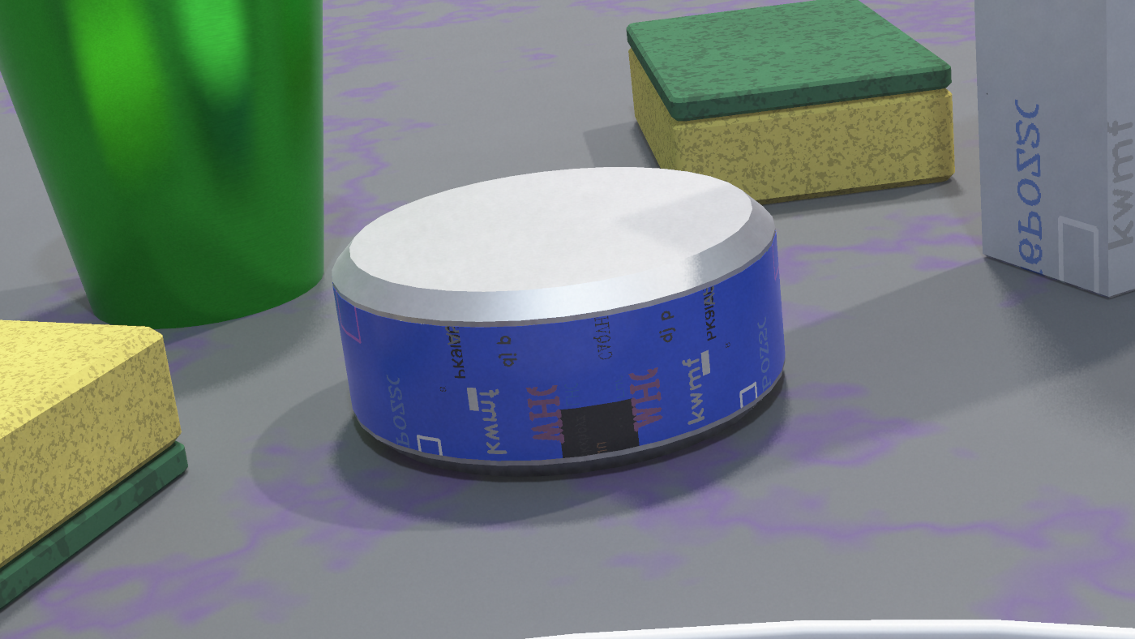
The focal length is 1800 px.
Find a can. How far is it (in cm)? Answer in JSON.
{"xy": [561, 319], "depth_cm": 30.4}
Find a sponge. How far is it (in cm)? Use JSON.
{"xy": [793, 100], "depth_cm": 45.0}
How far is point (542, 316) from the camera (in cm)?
30.4
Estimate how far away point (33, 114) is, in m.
0.404
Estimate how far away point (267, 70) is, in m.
0.402
